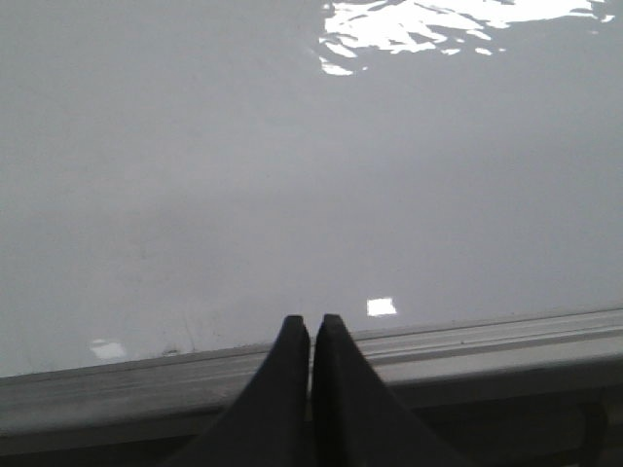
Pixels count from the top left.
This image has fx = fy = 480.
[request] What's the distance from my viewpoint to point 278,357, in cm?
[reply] 9.0cm
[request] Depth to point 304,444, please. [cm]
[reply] 7.1cm
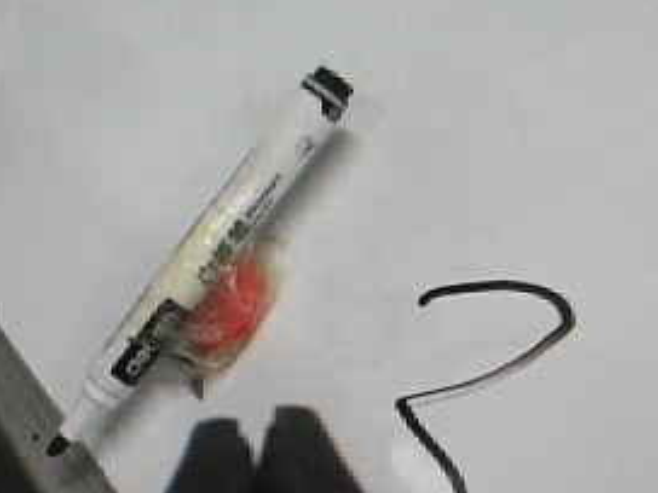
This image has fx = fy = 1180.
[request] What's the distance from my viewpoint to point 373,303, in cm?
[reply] 32.8cm
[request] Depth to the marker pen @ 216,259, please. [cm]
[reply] 33.6cm
